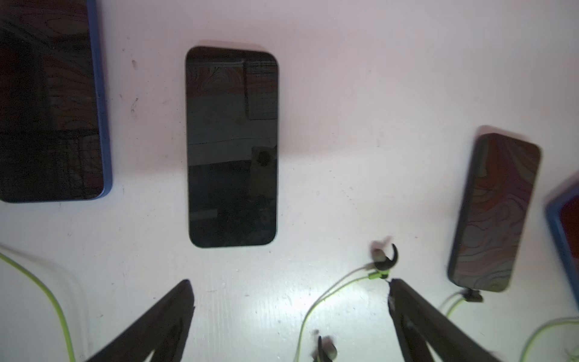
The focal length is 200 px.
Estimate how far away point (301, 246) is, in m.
0.183
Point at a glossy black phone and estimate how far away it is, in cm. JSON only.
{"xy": [232, 78], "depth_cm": 15.8}
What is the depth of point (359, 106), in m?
0.185
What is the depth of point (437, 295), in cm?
20.8
